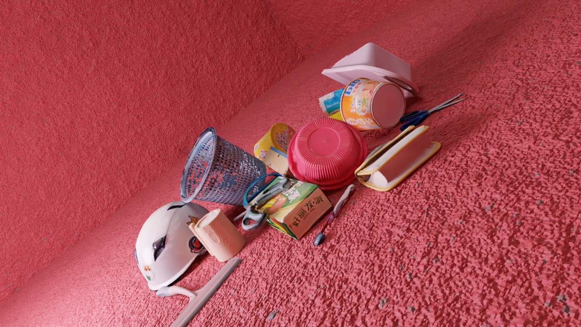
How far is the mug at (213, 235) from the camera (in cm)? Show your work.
Opposite edges: (203, 216), (234, 255)
Actual span across the line of sight ≈ 12.5 cm
Span in pixels = √((234 - 203)² + (255 - 216)²) = 50 px
Focal length ≈ 420 px
Depth = focal length · actual span / span in pixels = 420 · 12.5 / 50 = 105.0 cm
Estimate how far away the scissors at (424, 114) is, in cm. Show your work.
Opposite edges: (401, 126), (463, 100)
Actual span across the line of sight ≈ 16.5 cm
Span in pixels = √((463 - 401)² + (126 - 100)²) = 67 px
Depth = focal length · actual span / span in pixels = 420 · 16.5 / 67 = 103.4 cm
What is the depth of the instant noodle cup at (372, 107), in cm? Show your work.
Opposite edges: (340, 104), (405, 104)
Actual span across the line of sight ≈ 17.5 cm
Span in pixels = 405 - 340 = 65 px
Depth = focal length · actual span / span in pixels = 420 · 17.5 / 65 = 113.1 cm
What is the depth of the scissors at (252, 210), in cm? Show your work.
Opposite edges: (280, 175), (242, 228)
Actual span across the line of sight ≈ 14.8 cm
Span in pixels = √((280 - 242)² + (228 - 175)²) = 65 px
Depth = focal length · actual span / span in pixels = 420 · 14.8 / 65 = 95.6 cm
